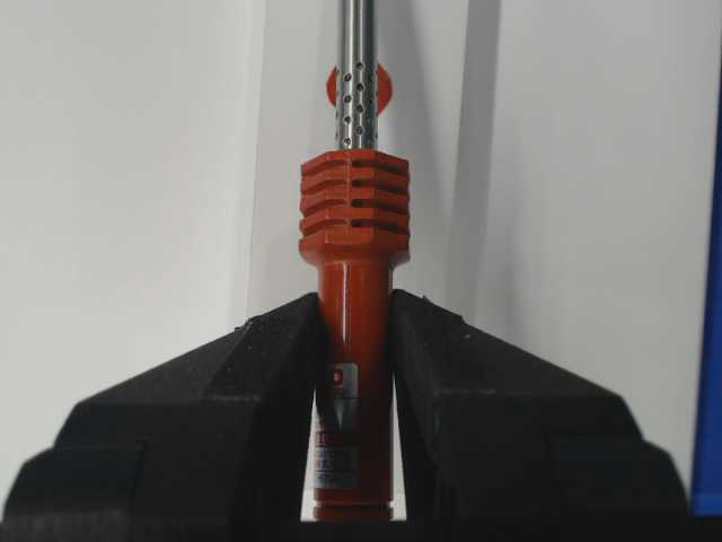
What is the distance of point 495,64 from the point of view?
22.2cm

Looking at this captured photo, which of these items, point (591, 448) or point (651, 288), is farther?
point (651, 288)

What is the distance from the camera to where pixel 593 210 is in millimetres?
223

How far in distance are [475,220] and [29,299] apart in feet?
0.448

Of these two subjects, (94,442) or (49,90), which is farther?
(49,90)

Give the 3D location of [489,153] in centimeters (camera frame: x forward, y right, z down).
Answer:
(22.2, 4.0, -3.9)

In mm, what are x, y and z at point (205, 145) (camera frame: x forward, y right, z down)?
(218, -45, -40)

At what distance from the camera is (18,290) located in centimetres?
22.1

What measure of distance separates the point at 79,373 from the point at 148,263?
39 mm

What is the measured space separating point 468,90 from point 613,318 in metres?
0.082

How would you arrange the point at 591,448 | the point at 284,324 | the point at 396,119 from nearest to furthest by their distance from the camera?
the point at 591,448 < the point at 284,324 < the point at 396,119

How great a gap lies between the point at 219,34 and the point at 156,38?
1.9cm

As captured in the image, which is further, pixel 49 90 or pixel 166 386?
pixel 49 90

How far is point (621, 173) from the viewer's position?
223mm

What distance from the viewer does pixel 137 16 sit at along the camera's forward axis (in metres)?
0.218

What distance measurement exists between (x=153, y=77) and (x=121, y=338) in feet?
0.257

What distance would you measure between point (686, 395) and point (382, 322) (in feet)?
0.412

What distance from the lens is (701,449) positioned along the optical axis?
0.229 m

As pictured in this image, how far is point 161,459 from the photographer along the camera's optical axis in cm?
7.2

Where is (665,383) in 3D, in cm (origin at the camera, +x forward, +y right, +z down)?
(22.5, 9.5, 3.1)

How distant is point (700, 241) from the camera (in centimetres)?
22.4

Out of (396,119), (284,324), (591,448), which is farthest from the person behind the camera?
(396,119)

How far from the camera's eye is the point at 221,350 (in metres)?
0.107
